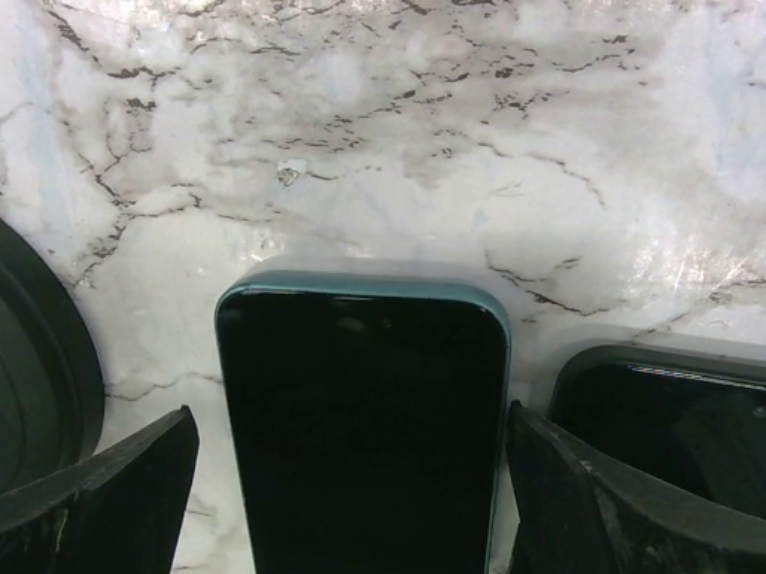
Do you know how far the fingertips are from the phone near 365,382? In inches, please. 0.6
